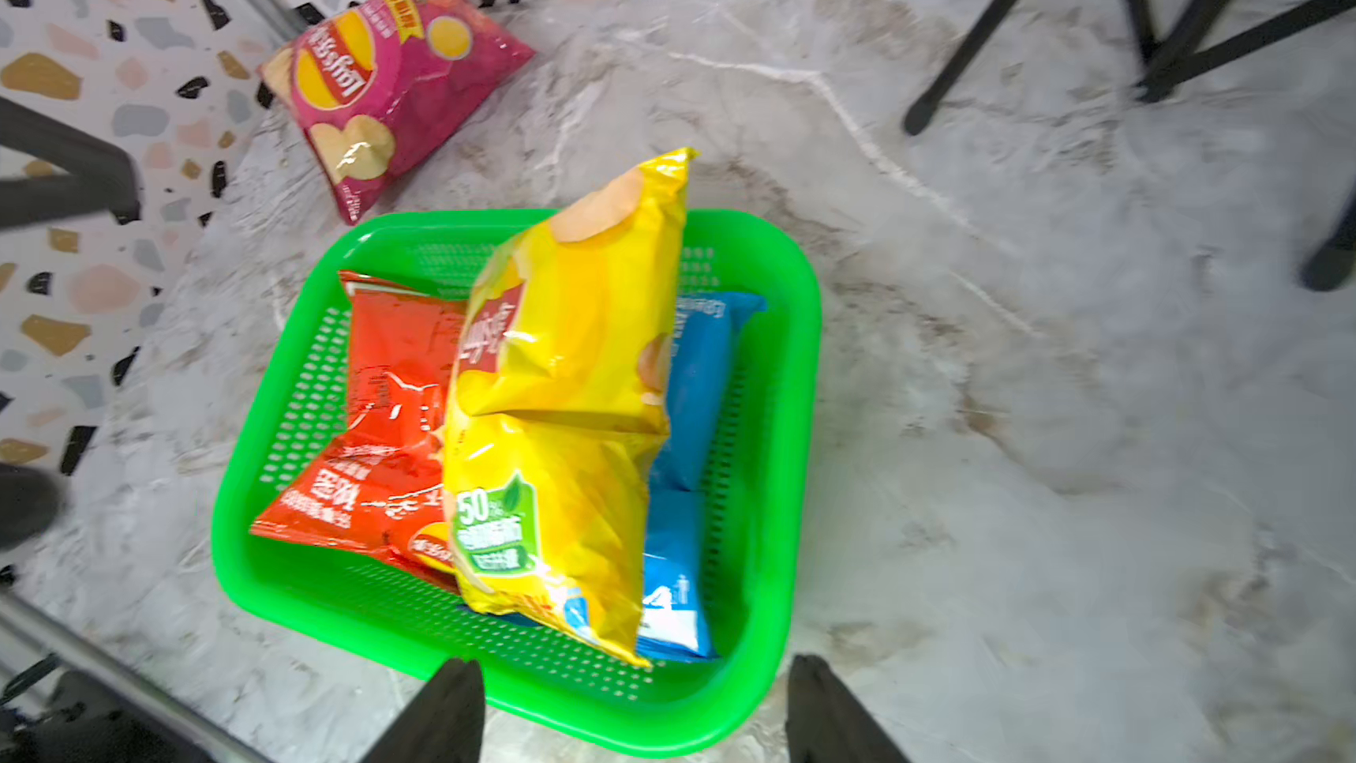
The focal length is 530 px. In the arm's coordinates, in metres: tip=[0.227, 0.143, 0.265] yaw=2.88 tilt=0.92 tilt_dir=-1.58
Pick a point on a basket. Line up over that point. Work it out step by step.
Basket: at (783, 370)
Where the gripper would land: (750, 652)
Gap right in the picture ≈ 0.026 m
Gap up in the picture ≈ 0.122 m
Picture right, in the arm's axes = (cos(yaw), sin(yaw)) = (cos(2.88), sin(2.88)) = (-0.966, 0.259)
Picture up, in the arm's axes = (-sin(yaw), cos(yaw)) = (-0.259, -0.966)
Move = gap right * picture right + gap up * picture up = 0.026 * (-0.966, 0.259) + 0.122 * (-0.259, -0.966) = (-0.057, -0.111) m
Target = tip + move = (0.227, 0.143) + (-0.057, -0.111) = (0.170, 0.032) m
Length of the move = sqrt((-0.057)^2 + (-0.111)^2) = 0.125 m
Already lined up (within 0.02 m)? 0.125 >= 0.02, so no
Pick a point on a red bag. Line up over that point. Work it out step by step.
Red bag: at (380, 417)
Where the gripper would land: (750, 652)
Gap right in the picture ≈ -0.235 m
Gap up in the picture ≈ 0.128 m
Picture right, in the arm's axes = (cos(yaw), sin(yaw)) = (cos(2.88), sin(2.88)) = (-0.966, 0.259)
Picture up, in the arm's axes = (-sin(yaw), cos(yaw)) = (-0.259, -0.966)
Move = gap right * picture right + gap up * picture up = -0.235 * (-0.966, 0.259) + 0.128 * (-0.259, -0.966) = (0.194, -0.185) m
Target = tip + move = (0.227, 0.143) + (0.194, -0.185) = (0.421, -0.042) m
Length of the move = sqrt(0.194^2 + (-0.185)^2) = 0.268 m
Already lined up (within 0.02 m)? 0.268 >= 0.02, so no
